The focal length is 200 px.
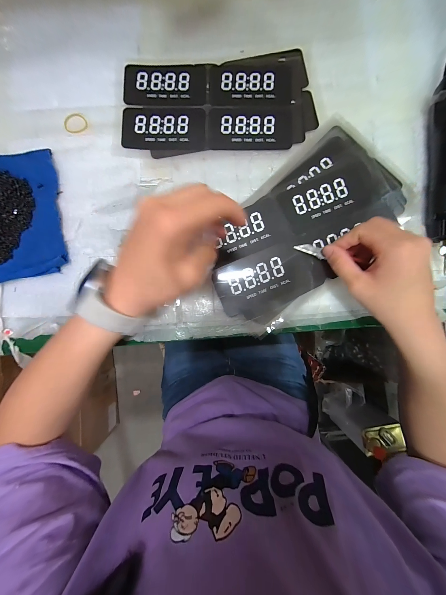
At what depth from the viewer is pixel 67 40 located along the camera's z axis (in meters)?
0.27

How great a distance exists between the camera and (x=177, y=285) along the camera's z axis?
15.6 centimetres

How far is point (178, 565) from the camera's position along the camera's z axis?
0.15 meters

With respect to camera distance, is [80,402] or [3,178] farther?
[3,178]

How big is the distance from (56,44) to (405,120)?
1.573ft

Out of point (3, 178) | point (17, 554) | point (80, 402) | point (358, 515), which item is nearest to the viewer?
point (17, 554)

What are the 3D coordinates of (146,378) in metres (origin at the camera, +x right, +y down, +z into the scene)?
(-0.393, 0.418, 1.041)

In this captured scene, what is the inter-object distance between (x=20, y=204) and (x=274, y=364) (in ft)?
1.62

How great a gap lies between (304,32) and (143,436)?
131.4cm

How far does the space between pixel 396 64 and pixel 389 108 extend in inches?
2.35

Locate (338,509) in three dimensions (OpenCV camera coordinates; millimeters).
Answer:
(103, 190, 181)

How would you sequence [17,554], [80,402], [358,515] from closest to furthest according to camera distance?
[17,554]
[358,515]
[80,402]

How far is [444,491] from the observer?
0.666 ft

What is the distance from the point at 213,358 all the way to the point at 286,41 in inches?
21.60

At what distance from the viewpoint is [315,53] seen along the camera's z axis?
27.3cm

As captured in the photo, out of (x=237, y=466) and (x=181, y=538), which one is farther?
(x=237, y=466)

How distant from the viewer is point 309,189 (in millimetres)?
260

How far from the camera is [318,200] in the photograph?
0.851 feet

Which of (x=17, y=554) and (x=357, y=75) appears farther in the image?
(x=357, y=75)

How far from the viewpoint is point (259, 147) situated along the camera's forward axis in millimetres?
271

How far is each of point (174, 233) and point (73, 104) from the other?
1.011 ft

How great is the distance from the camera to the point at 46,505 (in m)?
0.18

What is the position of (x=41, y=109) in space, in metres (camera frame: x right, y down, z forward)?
(-0.243, -0.251, 0.271)
